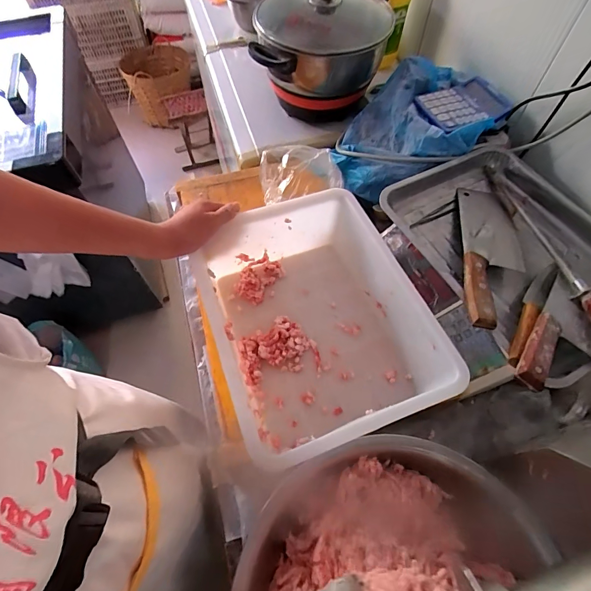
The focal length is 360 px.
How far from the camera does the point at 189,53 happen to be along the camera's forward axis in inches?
83.88

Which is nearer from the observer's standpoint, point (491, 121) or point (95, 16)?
point (491, 121)

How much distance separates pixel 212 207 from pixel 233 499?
1.407 ft

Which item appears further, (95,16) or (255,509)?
(95,16)

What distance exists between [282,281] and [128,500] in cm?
40.0

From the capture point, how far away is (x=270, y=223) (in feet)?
1.973

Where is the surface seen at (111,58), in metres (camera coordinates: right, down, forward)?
(-1.057, -1.362, 2.059)

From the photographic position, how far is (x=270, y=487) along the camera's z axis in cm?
49.4

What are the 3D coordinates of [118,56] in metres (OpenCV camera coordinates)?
(-1.015, -1.374, 2.054)

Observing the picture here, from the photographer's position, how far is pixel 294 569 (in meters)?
0.422

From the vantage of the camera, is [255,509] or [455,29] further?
[455,29]

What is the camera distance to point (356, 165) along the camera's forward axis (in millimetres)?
750

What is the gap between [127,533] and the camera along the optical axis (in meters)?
0.323

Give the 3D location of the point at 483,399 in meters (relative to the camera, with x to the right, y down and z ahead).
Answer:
(0.300, 0.165, 0.570)

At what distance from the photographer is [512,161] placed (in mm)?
659

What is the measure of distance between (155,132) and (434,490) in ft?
8.058

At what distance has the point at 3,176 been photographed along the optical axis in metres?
0.393

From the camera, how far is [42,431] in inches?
10.38

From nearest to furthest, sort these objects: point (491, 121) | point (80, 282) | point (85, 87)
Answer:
point (491, 121)
point (80, 282)
point (85, 87)

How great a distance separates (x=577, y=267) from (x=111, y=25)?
242.7 cm

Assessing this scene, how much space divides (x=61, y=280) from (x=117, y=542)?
1035mm

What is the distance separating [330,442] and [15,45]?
152.9cm

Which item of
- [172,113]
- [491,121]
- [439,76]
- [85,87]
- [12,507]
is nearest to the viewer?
[12,507]
